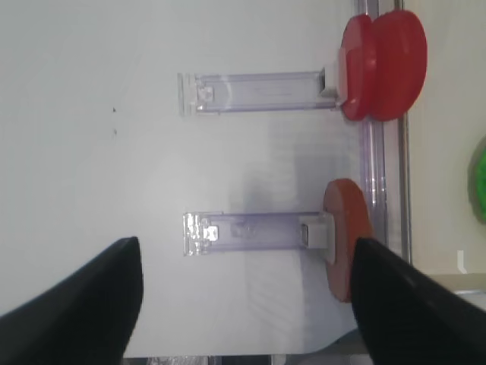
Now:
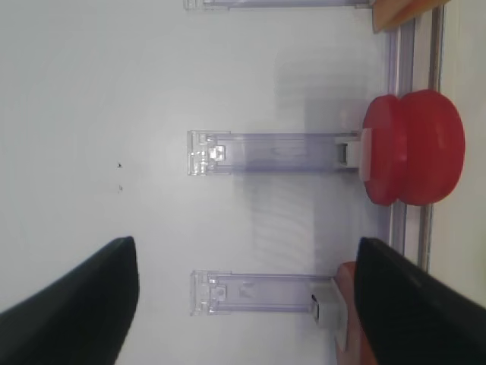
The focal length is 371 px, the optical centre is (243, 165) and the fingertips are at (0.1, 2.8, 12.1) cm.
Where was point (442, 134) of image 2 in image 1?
[406, 43]
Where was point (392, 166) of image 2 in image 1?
[364, 73]
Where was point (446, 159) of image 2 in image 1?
[411, 63]
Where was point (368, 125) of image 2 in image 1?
[343, 47]
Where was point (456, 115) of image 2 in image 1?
[418, 23]
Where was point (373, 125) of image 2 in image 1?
[347, 47]
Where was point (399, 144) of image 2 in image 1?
[369, 54]
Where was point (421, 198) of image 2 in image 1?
[392, 110]
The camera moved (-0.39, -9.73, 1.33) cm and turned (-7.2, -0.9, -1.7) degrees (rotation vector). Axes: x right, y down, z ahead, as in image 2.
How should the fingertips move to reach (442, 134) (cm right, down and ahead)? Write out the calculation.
Same point in image 1: (406, 43)
Lens distortion: small
Corrected for the turn = (406, 43) rotated by (7.2, 0.9, 1.7) degrees = (426, -7)
Disparity in y = -7 − 134 = -141 px
Pixels from centre = -7 − 165 = -172 px
Depth = (focal length × move down − pixels from centre × move ahead) ÷ disparity = (371 × (-9.73) − (-172) × 1.33) ÷ (-141) = (-3609.83 − (-228.76)) ÷ (-141) = -3381.07 ÷ (-141) = 24.0 cm
Right of the camera ≈ 12.7 cm
Down from the camera ≈ -1.9 cm
From the fingertips = (right, down, depth) − fingertips = (12.7, -1.9, 24.0) − (0.1, 2.8, 12.1) = (12.6, -4.7, 11.9) cm
Between the fingers? no
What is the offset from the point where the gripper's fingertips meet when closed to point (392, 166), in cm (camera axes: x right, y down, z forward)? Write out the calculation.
Same point in image 1: (364, 73)
Lens distortion: small
Corrected for the turn = (364, 73) rotated by (7.2, 0.9, 1.7) degrees = (379, 25)
Disparity in y = 25 − 166 = -141 px
Pixels from centre = 25 − 165 = -140 px
Depth = (focal length × move down − pixels from centre × move ahead) ÷ disparity = (371 × (-9.73) − (-140) × 1.33) ÷ (-141) = (-3609.83 − (-186.2)) ÷ (-141) = -3423.63 ÷ (-141) = 24.3 cm
Right of the camera = (x − centre x) × depth ÷ focal length = (392 − 243) × 24.3 ÷ 371 = 9.8 cm
Down from the camera = (y − centre y) × depth ÷ focal length = (166 − 165) × 24.3 ÷ 371 = 0.1 cm
From the fingertips = (right, down, depth) − fingertips = (9.8, 0.1, 24.3) − (0.1, 2.8, 12.1) = (9.7, -2.7, 12.2) cm
Between the fingers? no
